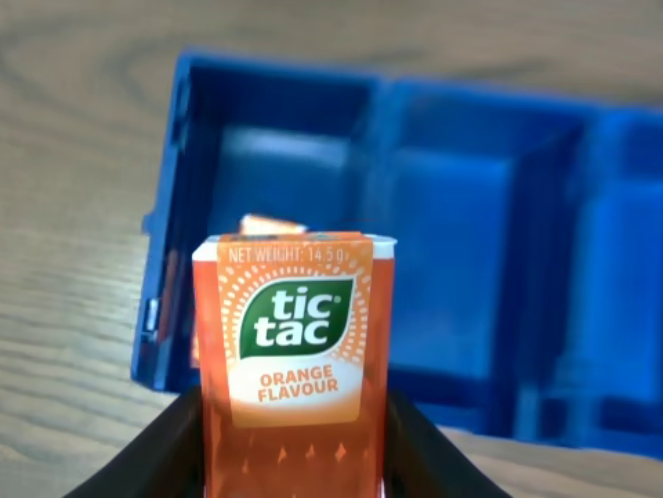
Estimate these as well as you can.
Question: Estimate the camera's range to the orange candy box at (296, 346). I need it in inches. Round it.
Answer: about 3 in

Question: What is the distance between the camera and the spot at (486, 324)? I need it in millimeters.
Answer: about 280 mm

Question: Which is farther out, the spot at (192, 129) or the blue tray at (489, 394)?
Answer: the blue tray at (489, 394)

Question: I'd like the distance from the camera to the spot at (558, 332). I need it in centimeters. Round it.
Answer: about 22 cm

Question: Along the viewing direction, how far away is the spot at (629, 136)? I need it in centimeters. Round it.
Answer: about 23 cm

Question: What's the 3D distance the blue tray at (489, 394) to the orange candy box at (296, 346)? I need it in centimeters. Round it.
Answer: about 22 cm

